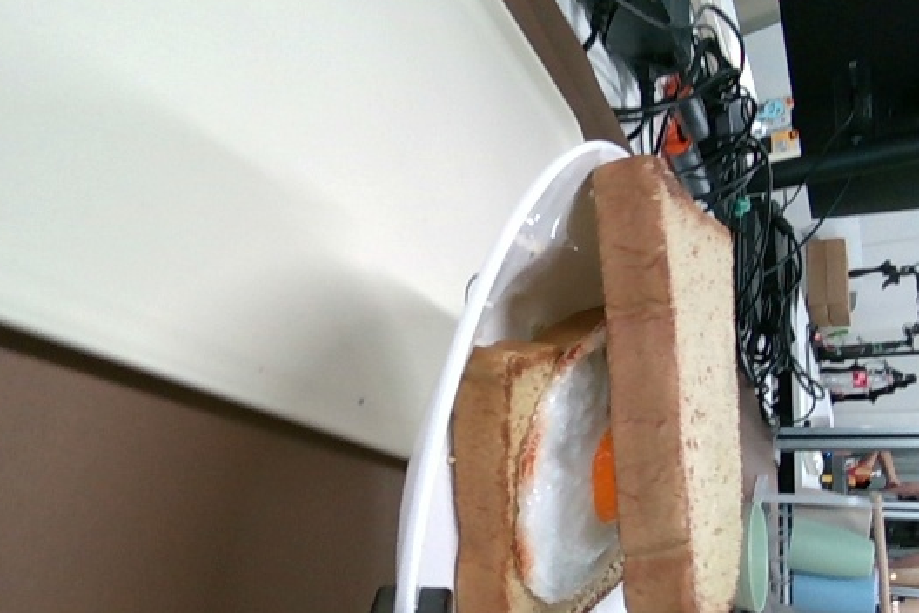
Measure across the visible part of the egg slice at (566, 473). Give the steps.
Physical size: about 6.9 cm
Edges: (566, 354), (566, 598)
Apparent size = 598 - 354 = 244 px
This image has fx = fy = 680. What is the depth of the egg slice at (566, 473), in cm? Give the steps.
Distance = focal length * physical size / apparent size = 680 * 6.9 / 244 = 19.2 cm
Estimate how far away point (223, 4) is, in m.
0.222
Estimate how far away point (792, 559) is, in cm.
99.0
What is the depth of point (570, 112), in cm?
47.8
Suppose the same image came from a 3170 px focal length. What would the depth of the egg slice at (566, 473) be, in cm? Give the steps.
Distance = focal length * physical size / apparent size = 3170 * 6.9 / 244 = 89.6 cm
